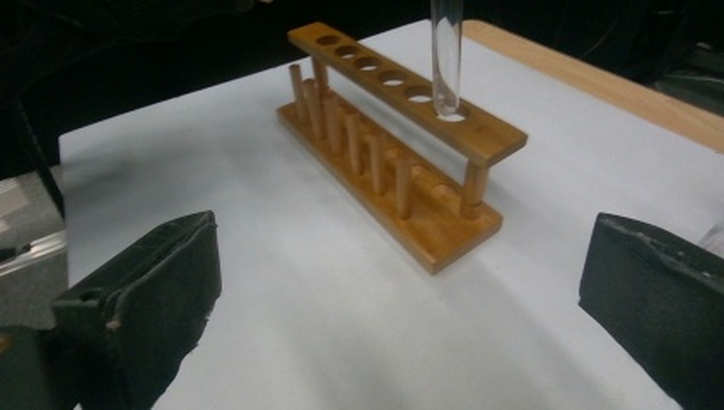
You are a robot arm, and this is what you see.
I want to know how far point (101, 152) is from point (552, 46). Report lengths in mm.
1546 mm
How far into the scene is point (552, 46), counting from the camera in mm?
1418 mm
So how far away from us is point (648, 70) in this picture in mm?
1382 mm
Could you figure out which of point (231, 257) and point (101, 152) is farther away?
point (101, 152)
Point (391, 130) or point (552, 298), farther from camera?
point (391, 130)
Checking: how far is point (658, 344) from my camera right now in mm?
68 mm
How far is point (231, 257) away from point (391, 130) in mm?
195 mm
